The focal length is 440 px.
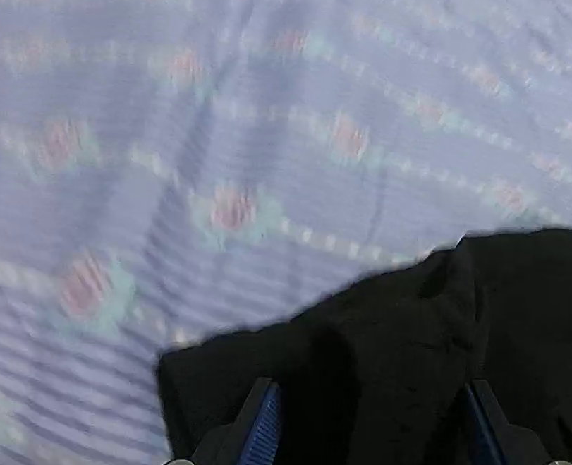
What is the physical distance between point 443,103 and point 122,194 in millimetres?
172

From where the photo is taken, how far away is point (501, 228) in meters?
0.187

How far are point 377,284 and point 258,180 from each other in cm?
6.0

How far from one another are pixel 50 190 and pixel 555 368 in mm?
201

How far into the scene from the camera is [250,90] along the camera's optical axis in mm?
188

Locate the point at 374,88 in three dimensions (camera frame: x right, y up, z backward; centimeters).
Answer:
(4.2, 7.4, -21.1)

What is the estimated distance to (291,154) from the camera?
0.577ft

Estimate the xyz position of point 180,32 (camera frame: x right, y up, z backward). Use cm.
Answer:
(-5.6, 9.9, -19.6)

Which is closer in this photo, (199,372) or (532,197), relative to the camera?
(199,372)

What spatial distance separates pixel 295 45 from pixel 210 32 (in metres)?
0.044

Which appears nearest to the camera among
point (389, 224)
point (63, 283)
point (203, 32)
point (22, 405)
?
point (22, 405)

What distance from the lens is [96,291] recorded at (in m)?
0.131

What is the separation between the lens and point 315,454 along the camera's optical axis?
0.346 feet

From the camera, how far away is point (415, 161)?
7.60 inches

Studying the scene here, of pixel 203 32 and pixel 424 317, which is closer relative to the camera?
pixel 424 317

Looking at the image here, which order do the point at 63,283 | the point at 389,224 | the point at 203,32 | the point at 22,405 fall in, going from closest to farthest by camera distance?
the point at 22,405 < the point at 63,283 < the point at 389,224 < the point at 203,32

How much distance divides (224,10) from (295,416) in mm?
201

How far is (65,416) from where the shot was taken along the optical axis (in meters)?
0.111

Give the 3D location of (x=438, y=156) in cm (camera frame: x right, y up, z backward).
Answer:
(7.2, 3.8, -19.9)

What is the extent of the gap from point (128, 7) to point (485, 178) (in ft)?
0.684

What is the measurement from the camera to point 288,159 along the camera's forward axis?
0.174 metres

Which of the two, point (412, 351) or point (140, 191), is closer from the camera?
point (412, 351)

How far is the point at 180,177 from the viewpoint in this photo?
0.517ft
